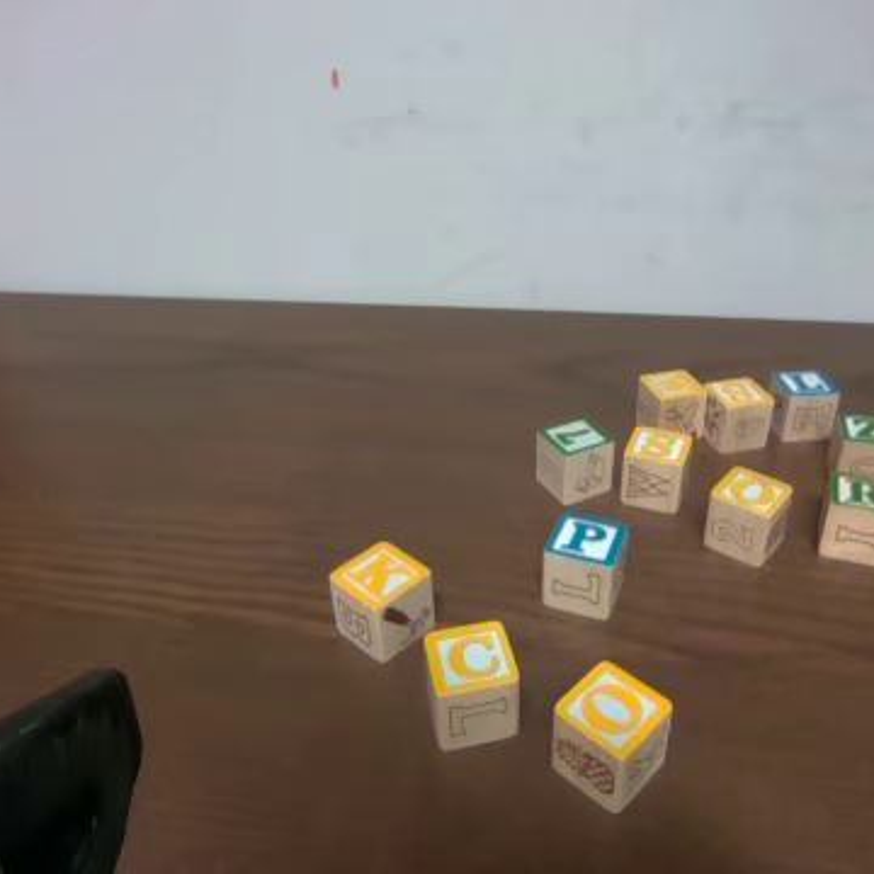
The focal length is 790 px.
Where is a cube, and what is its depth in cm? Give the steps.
Location: (610, 712)
Endpoints: (572, 784), (646, 685)
Apparent size = sqrt((646 - 572)^2 + (784 - 685)^2) = 124 px
Physical size ≈ 4.1 cm
Depth = focal length * physical size / apparent size = 790 * 4.1 / 124 = 26.1 cm
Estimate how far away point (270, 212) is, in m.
0.61
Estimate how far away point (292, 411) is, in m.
0.49
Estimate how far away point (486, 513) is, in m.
0.40
